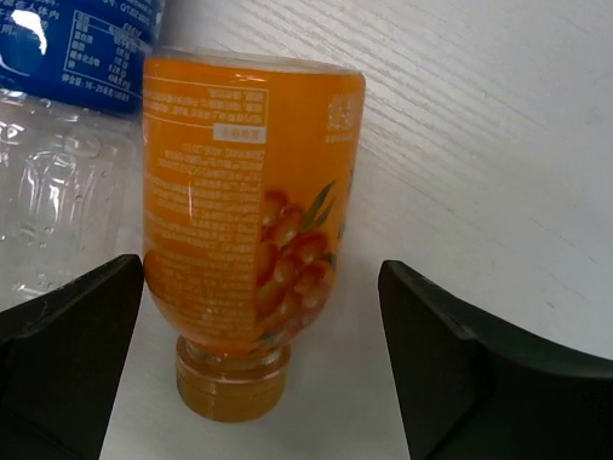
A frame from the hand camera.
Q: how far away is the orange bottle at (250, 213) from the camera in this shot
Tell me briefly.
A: About 11.9 cm from the camera.
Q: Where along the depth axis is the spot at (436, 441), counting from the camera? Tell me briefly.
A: Maybe 10.2 cm.
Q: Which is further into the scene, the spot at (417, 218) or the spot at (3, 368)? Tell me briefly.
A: I think the spot at (417, 218).
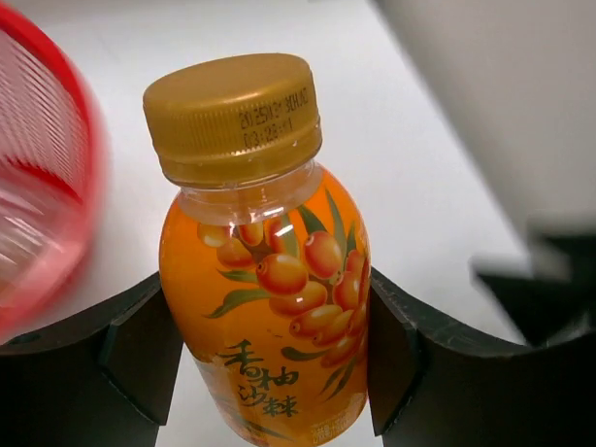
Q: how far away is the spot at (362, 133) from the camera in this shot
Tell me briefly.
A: About 54.9 cm from the camera.
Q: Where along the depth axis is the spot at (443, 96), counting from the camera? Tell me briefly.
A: Maybe 62.5 cm.
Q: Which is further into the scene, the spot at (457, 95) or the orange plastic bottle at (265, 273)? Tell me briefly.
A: I think the spot at (457, 95).
